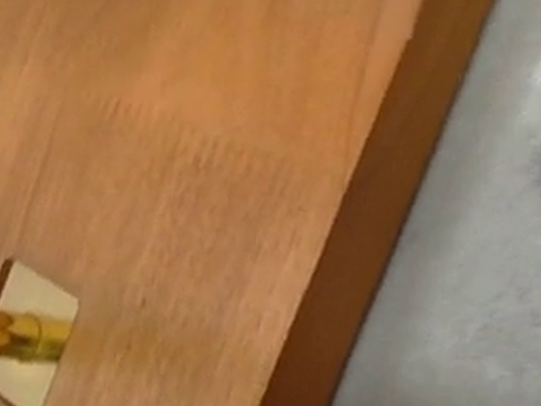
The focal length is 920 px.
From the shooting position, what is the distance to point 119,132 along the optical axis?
6.68 inches

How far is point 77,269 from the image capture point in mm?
169

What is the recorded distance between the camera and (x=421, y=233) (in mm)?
152

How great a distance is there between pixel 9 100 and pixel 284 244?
7.8cm

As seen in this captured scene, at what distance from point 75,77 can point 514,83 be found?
83 mm

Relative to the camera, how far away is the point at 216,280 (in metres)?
0.15

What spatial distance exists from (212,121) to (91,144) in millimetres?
29

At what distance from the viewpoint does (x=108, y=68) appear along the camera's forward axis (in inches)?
6.91

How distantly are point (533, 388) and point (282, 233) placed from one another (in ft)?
0.15

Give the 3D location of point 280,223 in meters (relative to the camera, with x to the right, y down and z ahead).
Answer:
(0.002, 0.003, 0.144)

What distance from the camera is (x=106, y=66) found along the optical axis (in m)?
0.18

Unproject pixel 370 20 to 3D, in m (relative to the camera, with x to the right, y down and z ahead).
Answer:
(0.015, -0.027, 0.143)

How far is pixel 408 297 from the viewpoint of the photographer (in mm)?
151

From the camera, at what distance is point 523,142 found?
14.4cm

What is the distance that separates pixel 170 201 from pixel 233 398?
3.6 cm

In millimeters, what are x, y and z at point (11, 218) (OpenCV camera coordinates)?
(-50, 4, 183)

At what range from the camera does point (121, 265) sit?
16.2cm
